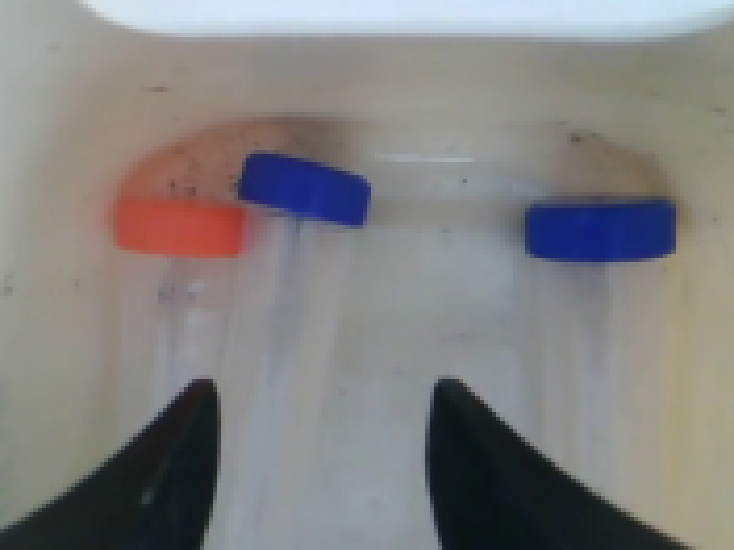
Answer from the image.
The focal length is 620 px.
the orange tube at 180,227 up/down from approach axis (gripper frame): 25 mm up.
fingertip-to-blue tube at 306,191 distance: 60 mm.
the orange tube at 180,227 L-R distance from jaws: 37 mm left.
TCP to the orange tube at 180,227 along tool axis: 51 mm.
